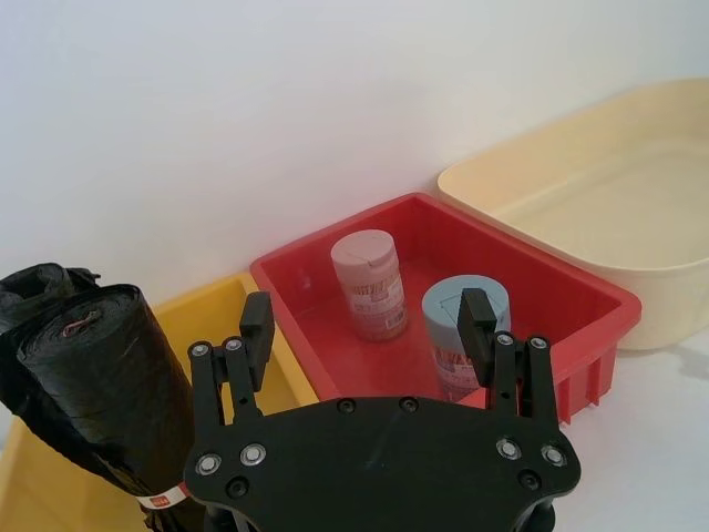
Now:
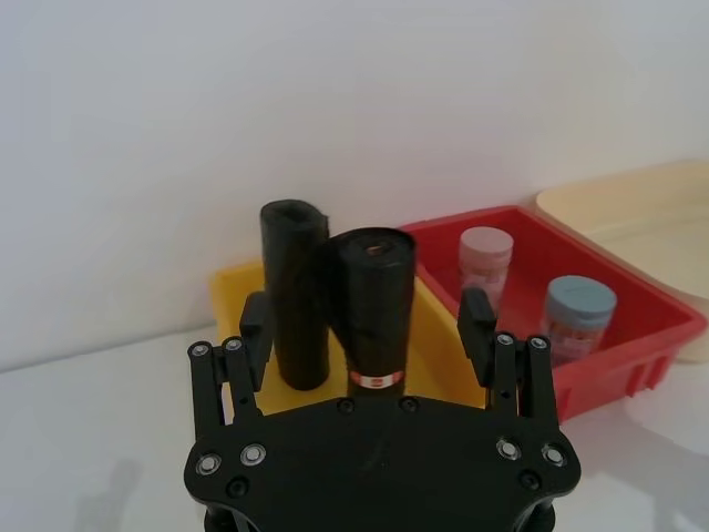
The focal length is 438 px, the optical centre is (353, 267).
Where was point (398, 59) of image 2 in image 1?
[190, 49]
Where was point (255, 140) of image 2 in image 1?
[20, 190]
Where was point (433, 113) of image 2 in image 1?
[266, 107]
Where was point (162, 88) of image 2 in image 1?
out of view
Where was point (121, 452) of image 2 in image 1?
out of view
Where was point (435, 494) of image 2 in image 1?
on the gripper
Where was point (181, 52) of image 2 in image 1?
out of view
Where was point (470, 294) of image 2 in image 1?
on the gripper
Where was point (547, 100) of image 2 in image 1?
[416, 60]
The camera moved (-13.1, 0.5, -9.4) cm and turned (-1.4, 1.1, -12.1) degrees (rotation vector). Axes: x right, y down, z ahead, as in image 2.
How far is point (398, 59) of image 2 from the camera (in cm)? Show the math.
Same point in image 1: (190, 49)
Lens distortion: small
Corrected for the turn = (190, 49) rotated by (1.4, -1.1, 12.1) degrees = (230, 3)
Parallax in x = 230 − 398 = -168 px
Pixels from centre = 230 − 353 = -123 px
Depth = (focal length × move right − pixels from centre × move ahead) / parallax = (438 × (-13.1) − (-123) × (-9.4)) / (-168) = (-5737.8 − 1156.2) / (-168) = -6894 / (-168) = 41.0 cm
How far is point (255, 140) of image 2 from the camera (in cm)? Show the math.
Same point in image 1: (20, 190)
Lens distortion: small
Corrected for the turn = (20, 190) rotated by (1.4, -1.1, 12.1) degrees = (30, 107)
Parallax in x = 30 − 255 = -225 px
Pixels from centre = 30 − 353 = -323 px
Depth = (focal length × move right − pixels from centre × move ahead) / parallax = (438 × (-13.1) − (-323) × (-9.4)) / (-225) = (-5737.8 − 3036.2) / (-225) = -8774 / (-225) = 39.0 cm
